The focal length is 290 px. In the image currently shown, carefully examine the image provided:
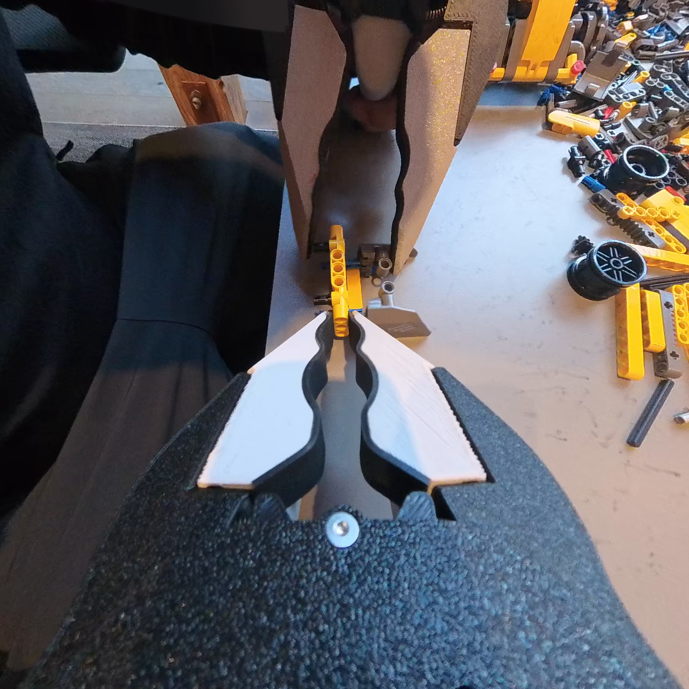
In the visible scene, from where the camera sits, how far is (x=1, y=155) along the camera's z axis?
17.3 cm

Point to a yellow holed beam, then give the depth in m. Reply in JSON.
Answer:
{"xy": [338, 268], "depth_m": 0.151}

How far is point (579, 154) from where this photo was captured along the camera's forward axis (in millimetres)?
212

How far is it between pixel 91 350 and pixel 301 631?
0.855 ft

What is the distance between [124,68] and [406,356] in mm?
1933

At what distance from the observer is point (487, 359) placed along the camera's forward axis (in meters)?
0.17

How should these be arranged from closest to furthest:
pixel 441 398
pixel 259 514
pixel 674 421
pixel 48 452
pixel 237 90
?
pixel 259 514
pixel 441 398
pixel 674 421
pixel 48 452
pixel 237 90

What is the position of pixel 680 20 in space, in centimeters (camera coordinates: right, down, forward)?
(32.7, -31.5, 28.2)

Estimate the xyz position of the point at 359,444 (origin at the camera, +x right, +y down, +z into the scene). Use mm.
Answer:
(8, 52, 150)

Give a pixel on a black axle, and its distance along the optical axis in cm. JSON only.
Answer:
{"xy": [650, 412], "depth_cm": 15.6}

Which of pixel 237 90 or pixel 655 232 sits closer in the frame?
pixel 655 232

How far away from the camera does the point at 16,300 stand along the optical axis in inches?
6.74

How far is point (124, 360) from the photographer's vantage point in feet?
0.78

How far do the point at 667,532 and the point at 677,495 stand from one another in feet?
0.07

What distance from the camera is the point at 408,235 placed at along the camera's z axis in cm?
15.0

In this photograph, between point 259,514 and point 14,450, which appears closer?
point 259,514

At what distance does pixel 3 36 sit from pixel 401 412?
318mm

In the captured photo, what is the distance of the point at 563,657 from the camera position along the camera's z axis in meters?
0.04

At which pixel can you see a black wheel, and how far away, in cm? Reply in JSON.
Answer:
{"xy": [611, 268], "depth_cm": 16.9}

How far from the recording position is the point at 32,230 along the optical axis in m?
0.18
